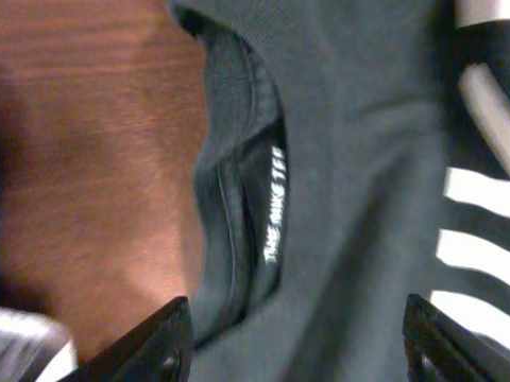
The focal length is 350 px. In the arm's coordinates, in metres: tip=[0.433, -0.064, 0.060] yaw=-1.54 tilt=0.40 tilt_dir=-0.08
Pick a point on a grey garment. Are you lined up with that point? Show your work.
Grey garment: pixel (17, 348)
Spot straight below the gripper: (292, 252)
Offset right in the image ~ -0.106 m
Offset up in the image ~ -0.030 m
Image right, in the arm's axes = (cos(yaw), sin(yaw)) = (cos(-1.54), sin(-1.54)) = (0.031, -1.000)
Image up, in the arm's axes = (-sin(yaw), cos(yaw)) = (1.000, 0.031)
Move = offset right * image right + offset up * image up = -0.106 * (0.031, -1.000) + (-0.030) * (1.000, 0.031) = (-0.033, 0.105) m
Target = tip + move = (0.433, -0.064) + (-0.033, 0.105) = (0.400, 0.041) m
Length of the move = sqrt((-0.033)**2 + 0.105**2) = 0.110 m
Lined up (within 0.02 m)? 0.110 >= 0.02, so no
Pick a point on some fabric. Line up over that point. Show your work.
Fabric: pixel (435, 91)
Spot straight below the gripper: (292, 252)
Offset right in the image ~ 0.068 m
Offset up in the image ~ 0.078 m
Image right, in the arm's axes = (cos(yaw), sin(yaw)) = (cos(-1.54), sin(-1.54)) = (0.031, -1.000)
Image up, in the arm's axes = (-sin(yaw), cos(yaw)) = (1.000, 0.031)
Move = offset right * image right + offset up * image up = 0.068 * (0.031, -1.000) + 0.078 * (1.000, 0.031) = (0.080, -0.066) m
Target = tip + move = (0.433, -0.064) + (0.080, -0.066) = (0.513, -0.130) m
Length of the move = sqrt(0.080**2 + (-0.066)**2) = 0.104 m
Already lined up (within 0.02 m)? 0.104 >= 0.02, so no
